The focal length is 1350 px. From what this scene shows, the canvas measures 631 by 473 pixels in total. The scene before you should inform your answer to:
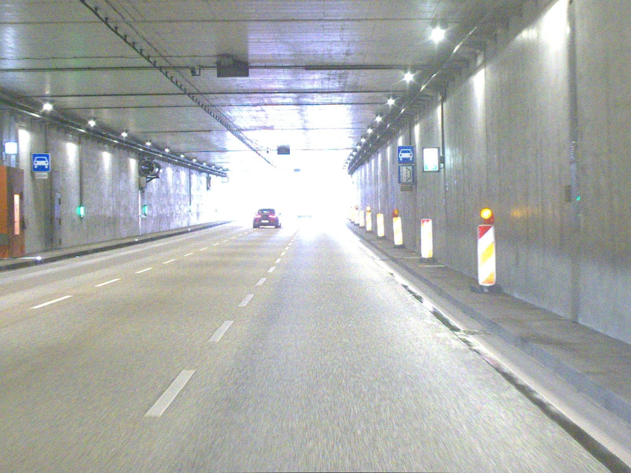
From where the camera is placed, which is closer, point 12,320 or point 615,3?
point 615,3

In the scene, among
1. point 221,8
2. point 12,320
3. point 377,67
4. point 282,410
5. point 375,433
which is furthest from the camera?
point 377,67

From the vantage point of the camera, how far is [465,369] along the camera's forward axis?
13.2 meters

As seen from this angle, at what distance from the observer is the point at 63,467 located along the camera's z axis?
8157 millimetres

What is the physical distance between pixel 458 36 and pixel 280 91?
1483 centimetres

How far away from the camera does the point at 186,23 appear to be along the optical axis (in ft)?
84.9

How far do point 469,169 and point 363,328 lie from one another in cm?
1369

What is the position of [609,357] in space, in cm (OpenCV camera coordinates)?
(278, 114, 1278)

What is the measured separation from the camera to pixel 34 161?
42723 mm

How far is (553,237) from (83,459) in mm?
12023

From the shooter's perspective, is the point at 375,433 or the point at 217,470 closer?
the point at 217,470

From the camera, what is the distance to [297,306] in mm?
21393

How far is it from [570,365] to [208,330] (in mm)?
6000

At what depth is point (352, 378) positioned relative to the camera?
12540 millimetres

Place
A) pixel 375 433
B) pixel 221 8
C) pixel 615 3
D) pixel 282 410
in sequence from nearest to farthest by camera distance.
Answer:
pixel 375 433 < pixel 282 410 < pixel 615 3 < pixel 221 8

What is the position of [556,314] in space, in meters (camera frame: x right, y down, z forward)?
(3.14, 1.01, 17.61)

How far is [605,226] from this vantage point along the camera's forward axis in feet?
50.8

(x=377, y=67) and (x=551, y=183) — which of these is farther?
(x=377, y=67)

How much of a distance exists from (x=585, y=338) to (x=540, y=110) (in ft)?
21.5

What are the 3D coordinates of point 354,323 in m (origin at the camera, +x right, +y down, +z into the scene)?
(0.53, 1.18, 18.28)

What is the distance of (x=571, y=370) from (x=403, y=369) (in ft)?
5.43

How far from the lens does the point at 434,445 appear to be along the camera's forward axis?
8.90 meters

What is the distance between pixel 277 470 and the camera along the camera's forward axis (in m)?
8.13
